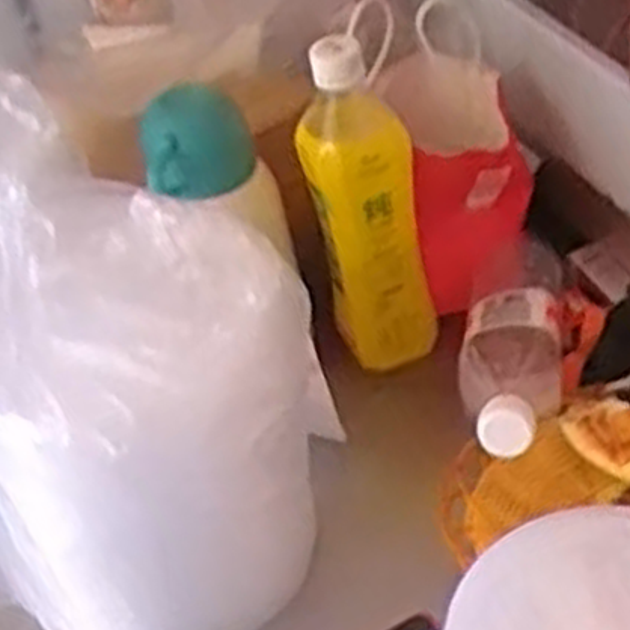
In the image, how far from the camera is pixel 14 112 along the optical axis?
0.57m

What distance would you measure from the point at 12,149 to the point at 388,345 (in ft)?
1.11

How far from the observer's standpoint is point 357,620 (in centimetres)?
65.8

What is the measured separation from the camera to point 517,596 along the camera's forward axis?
38.9cm

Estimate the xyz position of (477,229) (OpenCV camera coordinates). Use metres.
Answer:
(0.123, -0.064, 0.883)

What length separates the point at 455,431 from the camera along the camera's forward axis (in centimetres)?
73.8

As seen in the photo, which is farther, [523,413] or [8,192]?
[523,413]

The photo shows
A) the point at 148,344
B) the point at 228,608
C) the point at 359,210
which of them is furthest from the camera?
the point at 359,210

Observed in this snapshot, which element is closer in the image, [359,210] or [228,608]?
[228,608]

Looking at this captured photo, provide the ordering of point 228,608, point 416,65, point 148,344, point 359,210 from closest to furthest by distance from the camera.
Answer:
point 148,344, point 228,608, point 359,210, point 416,65

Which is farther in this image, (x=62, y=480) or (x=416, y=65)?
(x=416, y=65)

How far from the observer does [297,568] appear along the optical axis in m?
0.69

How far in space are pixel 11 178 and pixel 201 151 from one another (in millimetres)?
207

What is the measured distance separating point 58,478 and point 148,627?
4.73 inches

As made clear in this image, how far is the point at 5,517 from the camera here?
62.6cm

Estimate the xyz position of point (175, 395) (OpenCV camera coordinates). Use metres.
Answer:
(-0.065, 0.039, 0.561)

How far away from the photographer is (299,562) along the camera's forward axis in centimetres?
68.7

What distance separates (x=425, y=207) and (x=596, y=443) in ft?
0.80

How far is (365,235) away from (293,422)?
0.638 ft

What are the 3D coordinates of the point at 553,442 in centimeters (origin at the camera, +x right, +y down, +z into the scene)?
(14.7, 7.8, 70.3)

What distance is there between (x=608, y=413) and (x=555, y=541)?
1.030 ft

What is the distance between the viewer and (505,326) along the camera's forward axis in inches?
28.03

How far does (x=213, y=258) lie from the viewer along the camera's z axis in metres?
0.62
